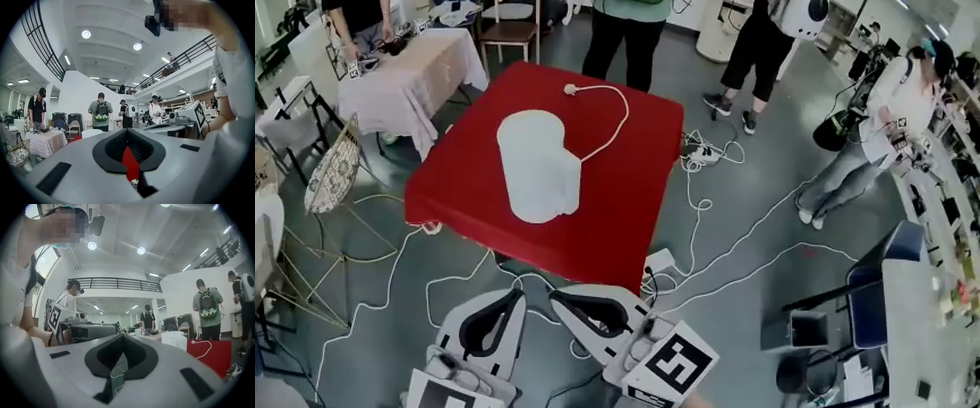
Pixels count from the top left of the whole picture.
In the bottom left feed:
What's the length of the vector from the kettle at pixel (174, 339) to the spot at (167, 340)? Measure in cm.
Around 4.0 centimeters.
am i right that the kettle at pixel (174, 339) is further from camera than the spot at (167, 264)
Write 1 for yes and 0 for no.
0
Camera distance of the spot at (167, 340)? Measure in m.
Roughly 0.254 meters.
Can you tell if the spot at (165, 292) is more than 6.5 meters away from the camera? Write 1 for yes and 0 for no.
0
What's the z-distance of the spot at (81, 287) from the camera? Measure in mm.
Maybe 2307 millimeters.
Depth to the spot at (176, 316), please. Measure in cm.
Roughly 214.5 centimeters.
